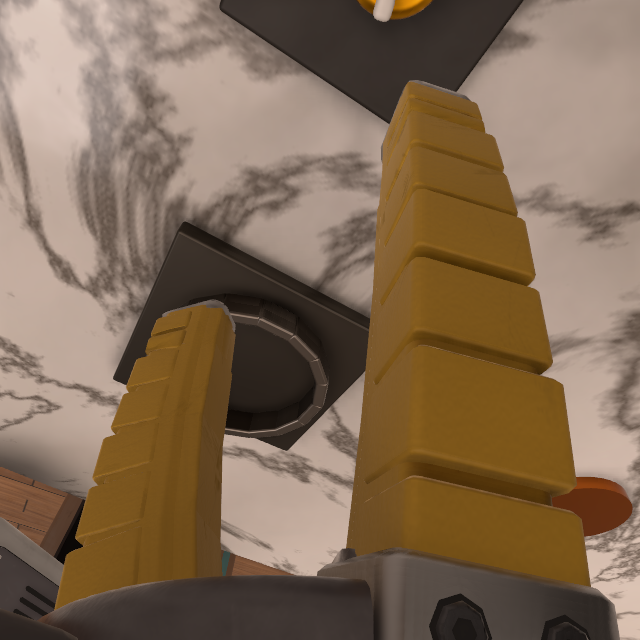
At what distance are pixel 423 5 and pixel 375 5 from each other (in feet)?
0.056

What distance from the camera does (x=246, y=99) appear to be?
0.696ft

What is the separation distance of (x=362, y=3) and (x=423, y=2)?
0.067 feet

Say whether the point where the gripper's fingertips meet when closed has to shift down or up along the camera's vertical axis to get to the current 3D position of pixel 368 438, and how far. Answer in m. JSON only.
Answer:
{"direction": "down", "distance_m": 0.020}

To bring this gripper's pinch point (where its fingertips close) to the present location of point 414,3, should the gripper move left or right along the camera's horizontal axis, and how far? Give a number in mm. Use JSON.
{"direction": "right", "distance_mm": 21}

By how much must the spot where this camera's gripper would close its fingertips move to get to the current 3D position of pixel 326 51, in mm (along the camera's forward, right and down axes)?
(50, -8, -104)

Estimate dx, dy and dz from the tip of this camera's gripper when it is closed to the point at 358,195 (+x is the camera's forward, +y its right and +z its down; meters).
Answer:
(0.096, 0.009, -0.057)

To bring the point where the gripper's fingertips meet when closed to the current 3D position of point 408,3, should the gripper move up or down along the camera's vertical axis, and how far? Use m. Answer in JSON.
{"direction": "up", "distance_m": 0.101}

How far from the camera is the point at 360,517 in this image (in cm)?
5.1

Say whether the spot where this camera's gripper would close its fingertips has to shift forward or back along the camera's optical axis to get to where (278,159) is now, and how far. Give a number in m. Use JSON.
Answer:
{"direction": "forward", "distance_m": 0.088}

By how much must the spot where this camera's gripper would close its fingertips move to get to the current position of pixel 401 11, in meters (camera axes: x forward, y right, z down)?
(0.018, 0.017, -0.099)

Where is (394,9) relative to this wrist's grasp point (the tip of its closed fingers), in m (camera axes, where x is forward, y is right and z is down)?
(0.017, 0.015, -0.099)

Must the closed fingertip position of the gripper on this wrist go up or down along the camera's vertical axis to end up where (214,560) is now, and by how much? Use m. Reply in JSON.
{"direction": "down", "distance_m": 0.053}

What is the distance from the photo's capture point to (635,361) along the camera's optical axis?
292 millimetres

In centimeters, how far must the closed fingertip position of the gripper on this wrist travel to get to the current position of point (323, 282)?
13.3

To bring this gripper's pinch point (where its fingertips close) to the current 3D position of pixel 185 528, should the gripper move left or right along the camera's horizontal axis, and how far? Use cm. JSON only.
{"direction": "left", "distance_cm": 3.5}

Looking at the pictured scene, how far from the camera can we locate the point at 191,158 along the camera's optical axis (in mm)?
232

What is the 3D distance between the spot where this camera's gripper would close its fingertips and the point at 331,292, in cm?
13.6

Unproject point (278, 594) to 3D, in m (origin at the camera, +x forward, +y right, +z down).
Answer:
(0.038, -0.003, 0.022)
